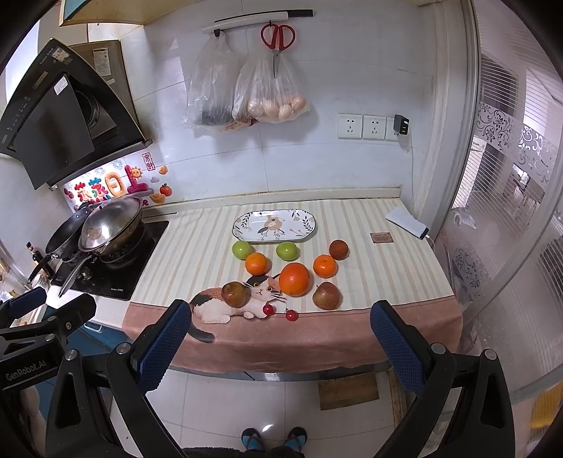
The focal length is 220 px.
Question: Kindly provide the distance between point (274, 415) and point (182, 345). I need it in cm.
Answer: It's about 79.5cm.

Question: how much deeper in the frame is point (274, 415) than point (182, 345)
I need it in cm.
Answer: Roughly 39.0cm.

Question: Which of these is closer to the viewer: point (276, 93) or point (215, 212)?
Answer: I'd say point (276, 93).

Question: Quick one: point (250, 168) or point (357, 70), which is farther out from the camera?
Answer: Point (250, 168) is further away.

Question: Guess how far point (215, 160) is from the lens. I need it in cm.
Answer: About 75.1cm from the camera.

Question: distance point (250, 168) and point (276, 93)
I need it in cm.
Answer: Roughly 31.6cm in a straight line.

